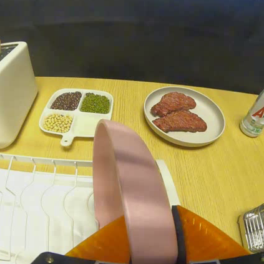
> How far back from the pink plate near (132, 190) is the surface at (72, 216) along the optical axis? In metres, please.
Depth difference is 0.192 m.
> For this photo, is the surface at (128, 173) or the surface at (248, 19) closer to the camera?
The surface at (128, 173), I think.
> In this picture, how far from the camera is the surface at (120, 25)? In metres, please.
The camera is 0.512 m from the surface at (120, 25).
> If I'm looking through this camera, how far away is the surface at (19, 49)? In metres, please.
Roughly 0.368 m from the viewpoint.
> How long would a straight line from the pink plate near (132, 190) to the surface at (19, 49) be? In metres, please.
The distance is about 0.440 m.
> Tell me the distance from the viewpoint to the surface at (160, 155). In metres, please.
Depth: 0.404 m.
